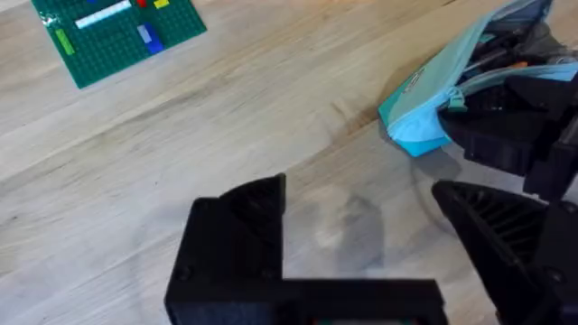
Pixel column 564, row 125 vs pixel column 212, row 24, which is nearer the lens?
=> pixel column 564, row 125
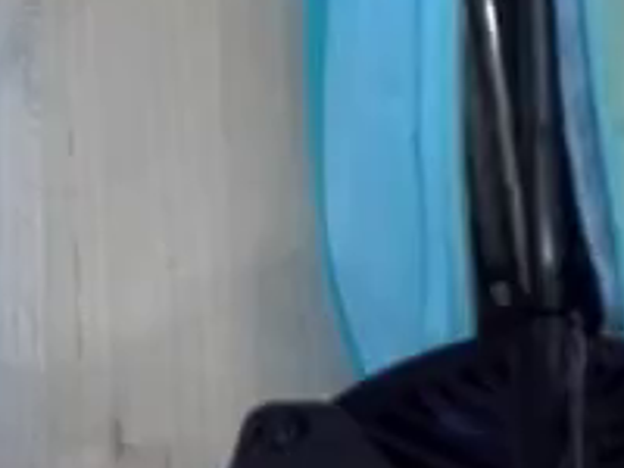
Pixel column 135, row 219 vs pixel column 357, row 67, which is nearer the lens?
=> pixel column 357, row 67
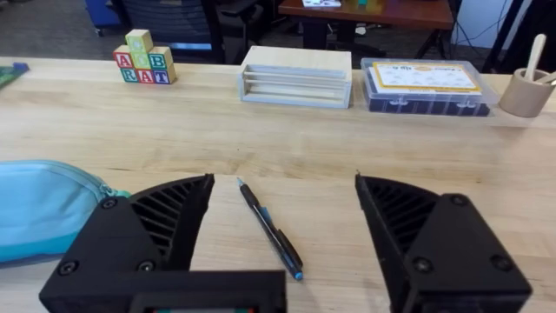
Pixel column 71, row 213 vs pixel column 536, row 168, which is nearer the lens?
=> pixel column 71, row 213
